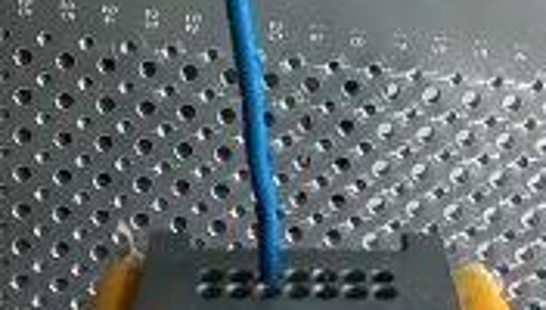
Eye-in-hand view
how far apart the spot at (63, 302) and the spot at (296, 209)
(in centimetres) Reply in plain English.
Roughly 13.4 centimeters.
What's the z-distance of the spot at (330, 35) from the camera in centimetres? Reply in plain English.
Roughly 45.3 centimeters from the viewpoint.
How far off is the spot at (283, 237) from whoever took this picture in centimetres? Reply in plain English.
49.9 centimeters or so.
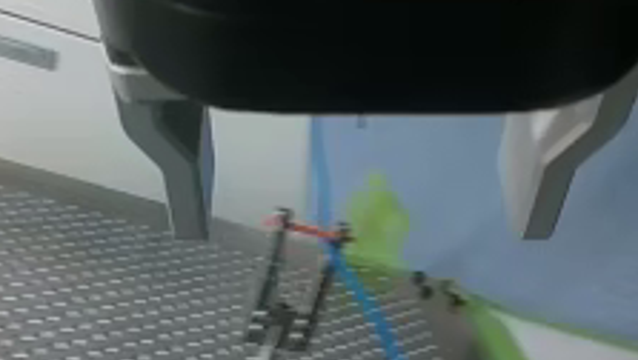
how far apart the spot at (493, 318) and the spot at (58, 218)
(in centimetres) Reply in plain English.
Roughly 39.8 centimeters.
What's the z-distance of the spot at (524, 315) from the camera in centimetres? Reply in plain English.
Roughly 84.0 centimeters from the viewpoint.
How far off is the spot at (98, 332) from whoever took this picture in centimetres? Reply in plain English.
55.4 centimeters or so.
